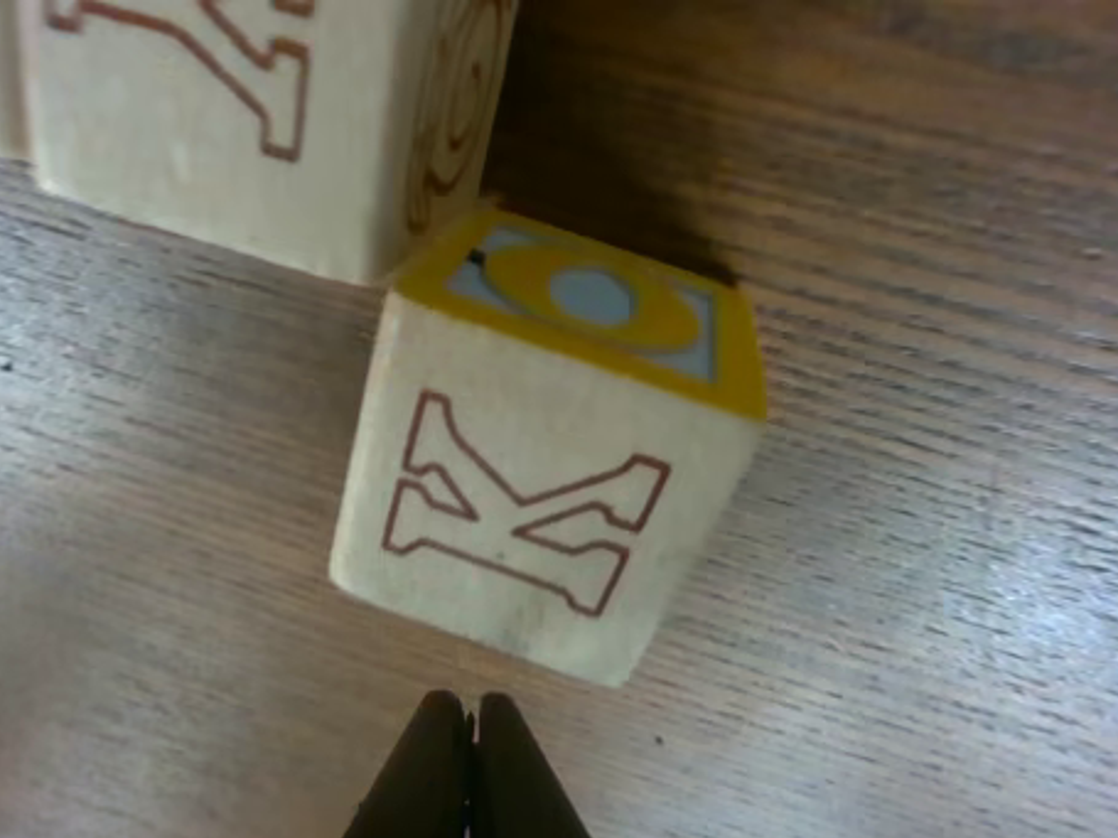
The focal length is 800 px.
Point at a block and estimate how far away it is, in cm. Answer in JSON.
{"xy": [561, 421], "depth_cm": 6.2}
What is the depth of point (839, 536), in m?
0.09
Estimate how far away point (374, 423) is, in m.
0.07
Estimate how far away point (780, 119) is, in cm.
7.5
